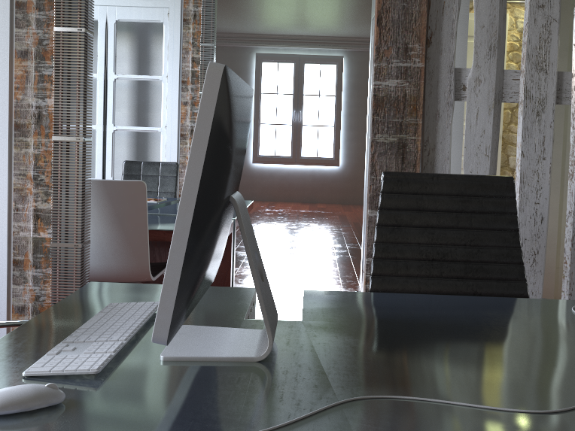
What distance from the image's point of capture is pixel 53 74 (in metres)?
2.44

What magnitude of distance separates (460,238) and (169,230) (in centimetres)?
163

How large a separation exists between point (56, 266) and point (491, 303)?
5.33 ft

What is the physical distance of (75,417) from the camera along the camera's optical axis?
901mm

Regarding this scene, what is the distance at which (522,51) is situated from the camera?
2353 millimetres

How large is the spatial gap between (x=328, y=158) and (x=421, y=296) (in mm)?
10408

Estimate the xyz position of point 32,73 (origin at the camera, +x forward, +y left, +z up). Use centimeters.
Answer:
(246, 94, 53)

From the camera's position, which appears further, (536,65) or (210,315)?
(536,65)

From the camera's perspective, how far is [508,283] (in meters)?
2.02

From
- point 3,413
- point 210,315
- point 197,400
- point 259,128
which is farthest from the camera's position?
point 259,128

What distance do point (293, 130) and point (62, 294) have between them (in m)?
9.65

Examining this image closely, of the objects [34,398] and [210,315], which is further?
[210,315]

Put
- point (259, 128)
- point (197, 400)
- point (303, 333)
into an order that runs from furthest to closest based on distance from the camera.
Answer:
point (259, 128), point (303, 333), point (197, 400)

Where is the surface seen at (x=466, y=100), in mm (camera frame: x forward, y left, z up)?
(2384, -649, 418)

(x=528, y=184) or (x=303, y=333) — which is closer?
(x=303, y=333)

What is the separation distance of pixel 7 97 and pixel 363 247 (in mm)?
3849

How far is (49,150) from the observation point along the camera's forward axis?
2.49 metres

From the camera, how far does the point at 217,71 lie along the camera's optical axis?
93 centimetres

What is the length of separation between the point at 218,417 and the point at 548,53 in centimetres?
195

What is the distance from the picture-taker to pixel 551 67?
7.69ft

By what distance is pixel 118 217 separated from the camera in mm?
2898

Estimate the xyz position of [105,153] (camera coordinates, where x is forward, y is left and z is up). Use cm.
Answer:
(564, 153, 53)

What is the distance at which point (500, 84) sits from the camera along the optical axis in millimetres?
2365
